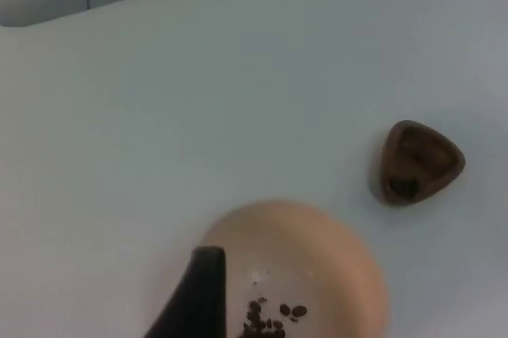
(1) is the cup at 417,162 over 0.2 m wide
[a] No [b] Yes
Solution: [a] No
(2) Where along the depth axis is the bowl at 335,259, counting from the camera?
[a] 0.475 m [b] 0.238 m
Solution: [a] 0.475 m
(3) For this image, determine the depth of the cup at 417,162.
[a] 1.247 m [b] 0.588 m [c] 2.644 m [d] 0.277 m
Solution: [b] 0.588 m
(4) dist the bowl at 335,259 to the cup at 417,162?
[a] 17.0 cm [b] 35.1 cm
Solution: [a] 17.0 cm
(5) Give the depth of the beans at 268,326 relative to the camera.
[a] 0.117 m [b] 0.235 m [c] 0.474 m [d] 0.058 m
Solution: [c] 0.474 m
